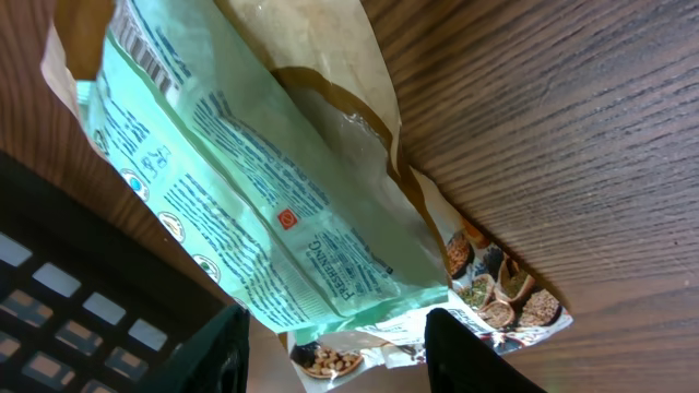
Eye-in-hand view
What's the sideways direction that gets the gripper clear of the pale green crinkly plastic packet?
right
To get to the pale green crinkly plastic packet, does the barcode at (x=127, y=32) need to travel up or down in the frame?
down
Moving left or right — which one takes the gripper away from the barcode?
right
